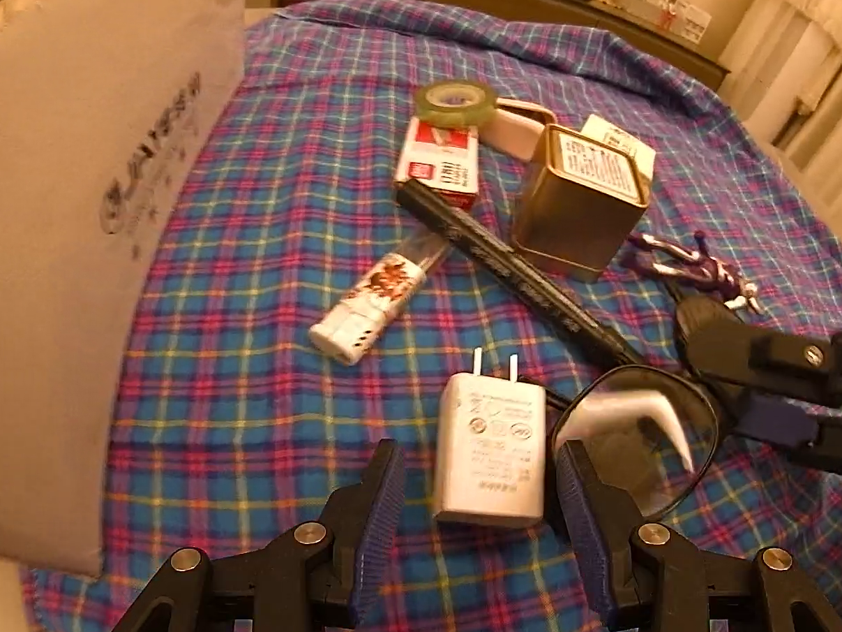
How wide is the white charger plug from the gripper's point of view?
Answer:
1.3 inches
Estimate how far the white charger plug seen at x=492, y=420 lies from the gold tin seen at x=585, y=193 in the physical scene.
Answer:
3.9 inches
